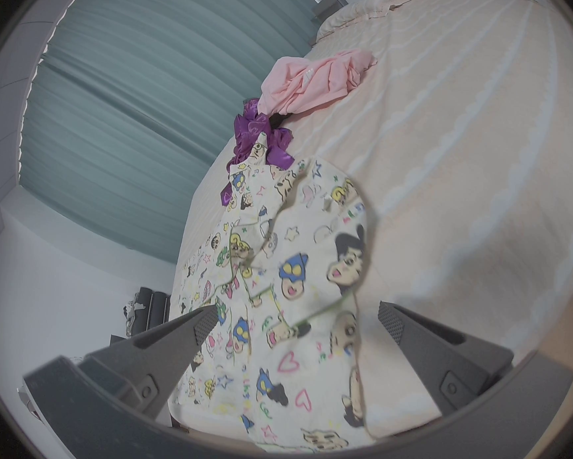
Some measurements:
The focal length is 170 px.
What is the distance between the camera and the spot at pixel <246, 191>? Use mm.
367 mm

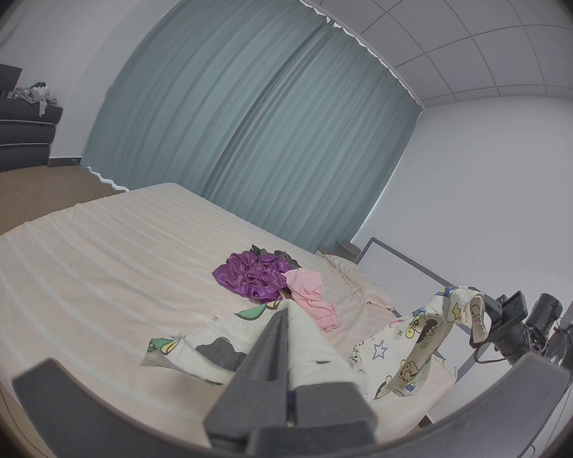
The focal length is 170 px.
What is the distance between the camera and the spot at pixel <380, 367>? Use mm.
143 mm

